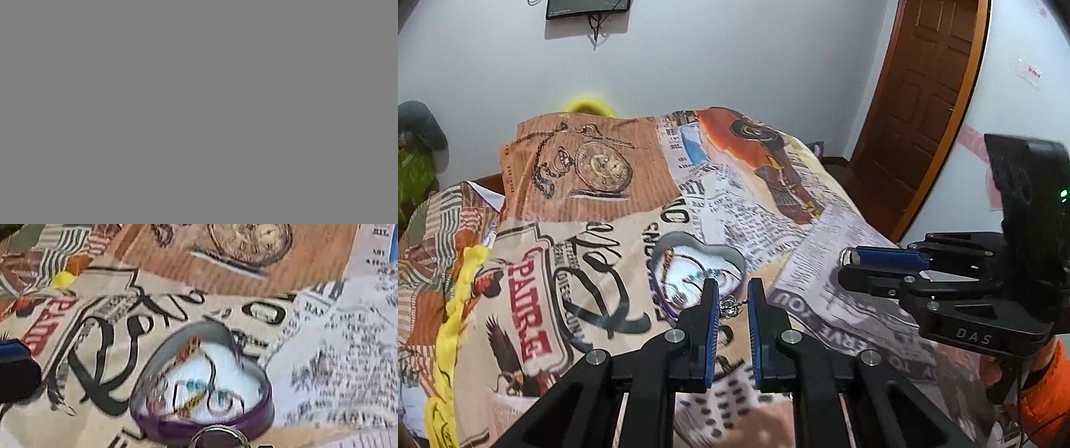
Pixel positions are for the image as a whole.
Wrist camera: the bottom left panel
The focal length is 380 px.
**teleop here, will the tin @ (257, 421) fit between the pads at 6 cm open? Yes or no?**
No.

**Depth estimate for the tin @ (257, 421), please. I need it in cm. Reply in plain English.**
Relative to the camera, the tin @ (257, 421) sits at a depth of 25.4 cm.

